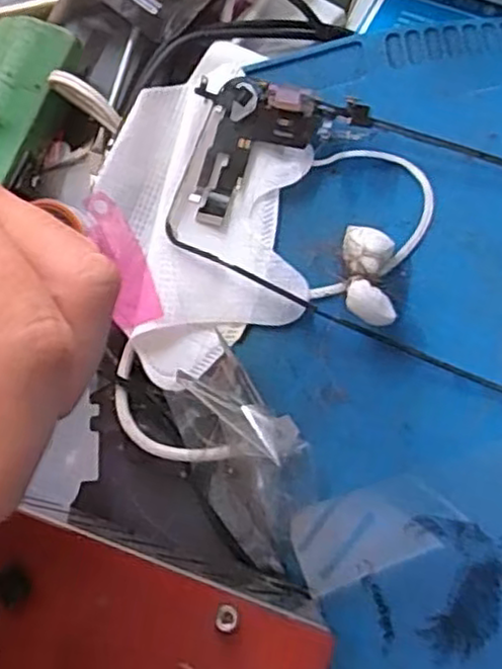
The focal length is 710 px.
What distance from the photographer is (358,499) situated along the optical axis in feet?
0.856

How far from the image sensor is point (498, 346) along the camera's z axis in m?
0.242

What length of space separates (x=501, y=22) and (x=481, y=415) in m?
0.148

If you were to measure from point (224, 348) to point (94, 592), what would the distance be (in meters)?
0.102

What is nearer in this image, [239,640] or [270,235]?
[239,640]

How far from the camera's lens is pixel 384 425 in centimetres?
25.6

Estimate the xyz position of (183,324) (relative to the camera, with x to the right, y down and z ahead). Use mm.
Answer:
(-26, -4, 278)

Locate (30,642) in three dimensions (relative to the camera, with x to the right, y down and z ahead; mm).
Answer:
(-60, 83, 202)

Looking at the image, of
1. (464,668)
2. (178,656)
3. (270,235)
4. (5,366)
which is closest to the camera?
(5,366)

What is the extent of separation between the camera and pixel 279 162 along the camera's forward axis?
0.270 meters

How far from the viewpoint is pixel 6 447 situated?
145 mm

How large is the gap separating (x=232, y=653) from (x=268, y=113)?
182 millimetres

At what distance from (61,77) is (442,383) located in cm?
19.1

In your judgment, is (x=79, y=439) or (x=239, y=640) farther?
(x=79, y=439)

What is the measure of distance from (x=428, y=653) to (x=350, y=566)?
36 mm

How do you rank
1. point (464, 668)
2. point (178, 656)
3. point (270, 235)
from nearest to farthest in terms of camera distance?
1. point (178, 656)
2. point (464, 668)
3. point (270, 235)

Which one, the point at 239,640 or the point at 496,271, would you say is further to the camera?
the point at 496,271

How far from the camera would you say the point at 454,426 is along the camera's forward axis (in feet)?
0.803

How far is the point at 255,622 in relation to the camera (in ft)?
0.668

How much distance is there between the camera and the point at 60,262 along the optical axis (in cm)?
16.1

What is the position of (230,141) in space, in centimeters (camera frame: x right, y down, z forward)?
(-0.8, -7.6, 27.4)

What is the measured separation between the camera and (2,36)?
299 millimetres
